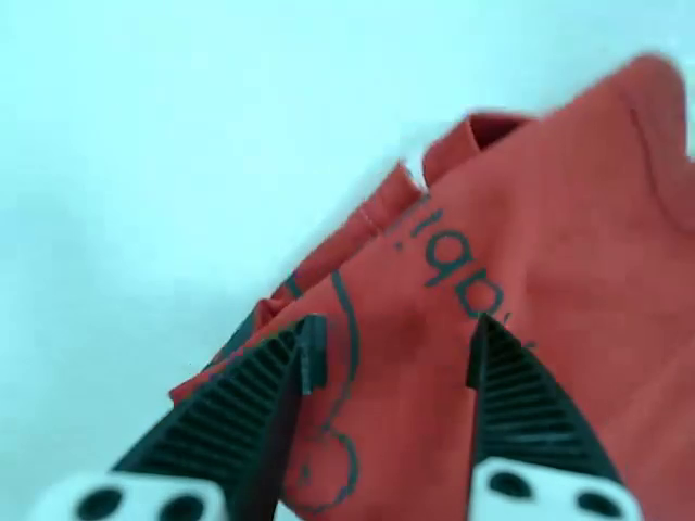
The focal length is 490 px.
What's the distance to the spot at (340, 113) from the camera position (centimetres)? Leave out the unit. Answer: 17.9
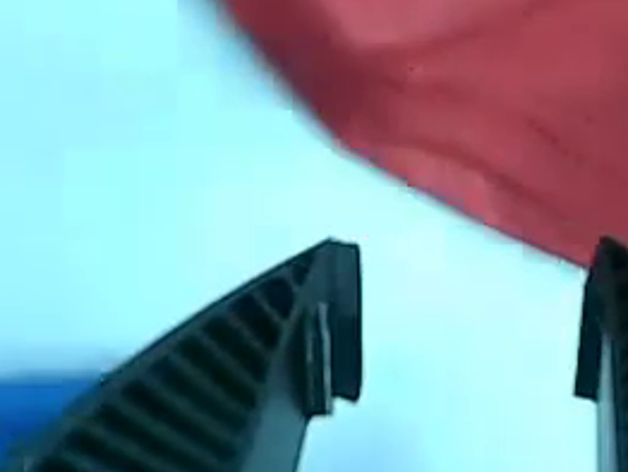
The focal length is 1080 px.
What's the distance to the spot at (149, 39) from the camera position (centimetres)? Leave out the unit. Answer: 20.0
